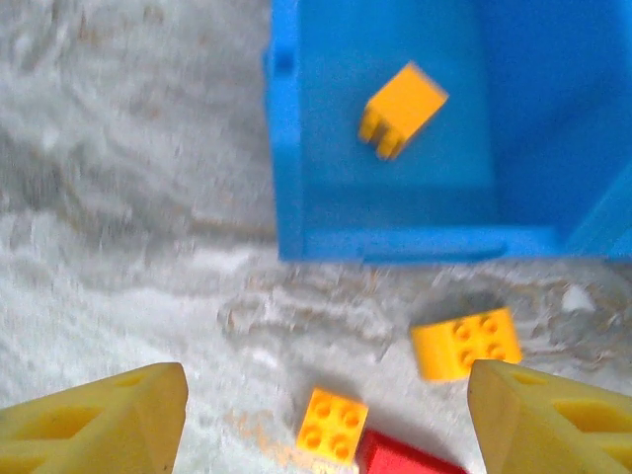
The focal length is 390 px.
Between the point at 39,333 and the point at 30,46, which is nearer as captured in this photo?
the point at 39,333

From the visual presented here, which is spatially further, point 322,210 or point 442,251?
point 322,210

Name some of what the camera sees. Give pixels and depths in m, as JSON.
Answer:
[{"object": "orange brick", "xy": [404, 110], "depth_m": 0.224}]

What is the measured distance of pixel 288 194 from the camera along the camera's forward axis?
15.6 centimetres

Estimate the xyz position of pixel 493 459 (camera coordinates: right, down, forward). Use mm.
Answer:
(37, 47, 82)

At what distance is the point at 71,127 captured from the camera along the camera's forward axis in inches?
9.73

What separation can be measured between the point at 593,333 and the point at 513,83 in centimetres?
16.5

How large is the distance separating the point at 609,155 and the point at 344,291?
149 millimetres

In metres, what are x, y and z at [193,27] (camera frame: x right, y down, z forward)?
(-0.088, -0.145, 0.265)

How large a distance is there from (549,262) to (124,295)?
268mm

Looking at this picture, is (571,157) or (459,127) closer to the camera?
(571,157)

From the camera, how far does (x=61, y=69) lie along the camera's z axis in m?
0.25

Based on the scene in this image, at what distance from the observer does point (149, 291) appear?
232 mm

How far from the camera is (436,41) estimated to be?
0.889ft

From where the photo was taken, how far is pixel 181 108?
254mm

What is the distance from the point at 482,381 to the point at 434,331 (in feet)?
0.46

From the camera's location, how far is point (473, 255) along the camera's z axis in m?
0.20

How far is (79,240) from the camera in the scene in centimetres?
23.5
